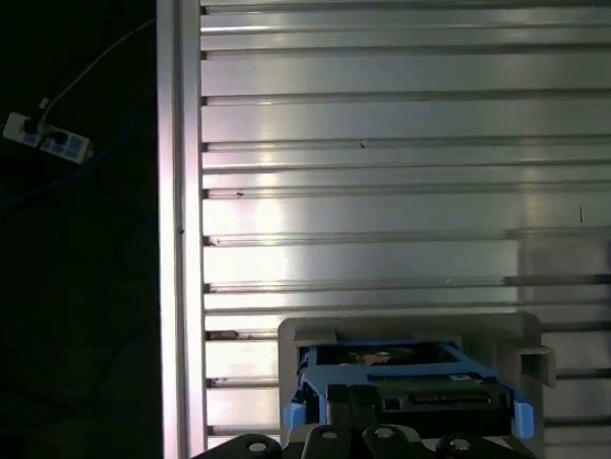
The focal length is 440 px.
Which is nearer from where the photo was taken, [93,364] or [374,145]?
[374,145]

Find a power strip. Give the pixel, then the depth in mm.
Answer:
(47, 137), 1214 mm

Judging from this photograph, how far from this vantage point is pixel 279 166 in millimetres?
374

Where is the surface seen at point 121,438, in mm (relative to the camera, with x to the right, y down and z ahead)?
(-507, 577, 1201)

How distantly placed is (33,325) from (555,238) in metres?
1.31

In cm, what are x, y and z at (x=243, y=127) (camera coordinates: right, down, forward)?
(-5.2, -8.7, 37.5)

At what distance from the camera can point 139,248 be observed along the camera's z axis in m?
1.22

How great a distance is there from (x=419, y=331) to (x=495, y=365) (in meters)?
0.07

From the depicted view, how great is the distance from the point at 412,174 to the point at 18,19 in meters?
1.37

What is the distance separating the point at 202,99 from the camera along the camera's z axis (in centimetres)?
37.9

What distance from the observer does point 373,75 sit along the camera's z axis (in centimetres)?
37.2

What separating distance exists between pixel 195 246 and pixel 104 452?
1126 millimetres

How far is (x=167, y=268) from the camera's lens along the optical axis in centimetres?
37.1

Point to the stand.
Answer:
[412, 331]

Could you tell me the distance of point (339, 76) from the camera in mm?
373

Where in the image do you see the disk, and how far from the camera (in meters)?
(401, 390), 0.217 meters

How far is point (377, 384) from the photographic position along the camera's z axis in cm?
22.5

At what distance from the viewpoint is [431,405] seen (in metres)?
0.21
